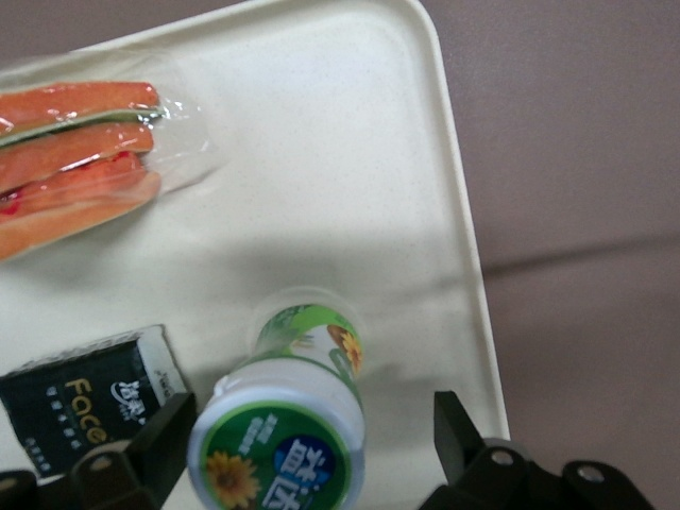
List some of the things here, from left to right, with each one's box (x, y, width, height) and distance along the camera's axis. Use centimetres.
- white plastic tray: [0, 0, 508, 510]; 18.5 cm
- black tissue packet: [0, 325, 186, 152]; 18.2 cm
- plastic-wrapped sandwich: [0, 82, 163, 177]; 14.6 cm
- white green plastic bottle: [187, 290, 179, 220]; 11.5 cm

